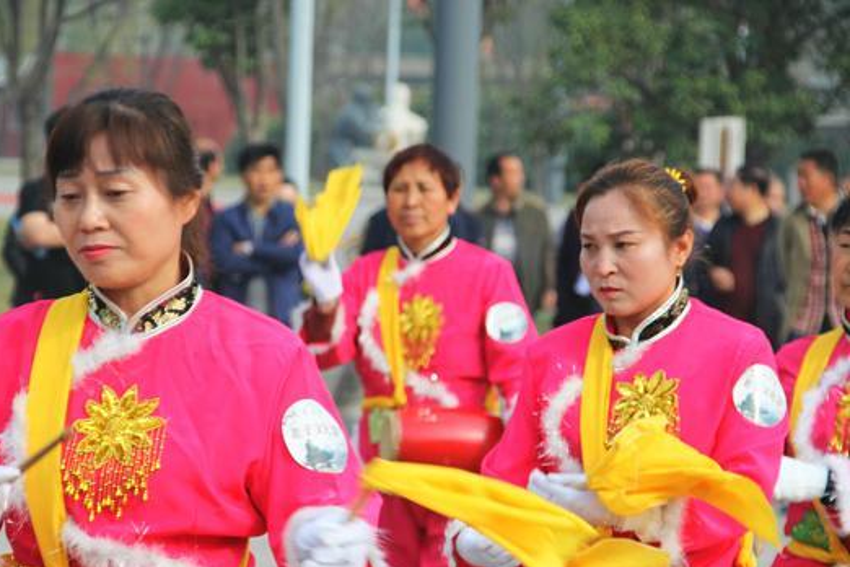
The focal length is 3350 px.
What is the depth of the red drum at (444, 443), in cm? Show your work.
Edges: (370, 430), (498, 439)
Physical size ≈ 38.3 cm
Size in pixels = √((498 - 370)² + (439 - 430)²) = 128 px
Distance from the camera = focal length · physical size / size in pixels = 3350 · 38.3 / 128 = 1002.4 cm
